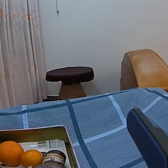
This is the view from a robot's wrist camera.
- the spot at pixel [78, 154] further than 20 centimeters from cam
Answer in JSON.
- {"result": true}
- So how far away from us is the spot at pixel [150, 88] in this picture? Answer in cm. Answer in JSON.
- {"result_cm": 42.3}
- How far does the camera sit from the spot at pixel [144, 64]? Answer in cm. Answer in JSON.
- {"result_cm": 122.2}
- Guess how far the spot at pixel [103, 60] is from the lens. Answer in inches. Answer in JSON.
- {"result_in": 97.6}
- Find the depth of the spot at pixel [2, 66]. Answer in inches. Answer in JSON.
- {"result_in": 65.1}
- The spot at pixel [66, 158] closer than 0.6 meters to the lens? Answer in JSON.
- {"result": true}
